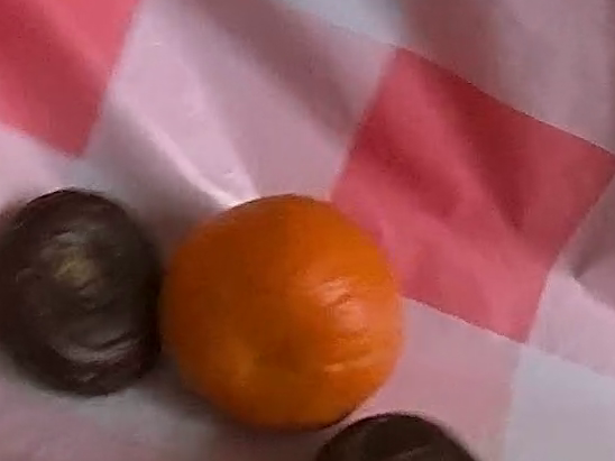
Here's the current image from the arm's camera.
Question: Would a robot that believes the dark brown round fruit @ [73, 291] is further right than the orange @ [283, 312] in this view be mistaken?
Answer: Yes.

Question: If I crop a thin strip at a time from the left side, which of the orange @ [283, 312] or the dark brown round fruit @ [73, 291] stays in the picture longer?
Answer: The orange.

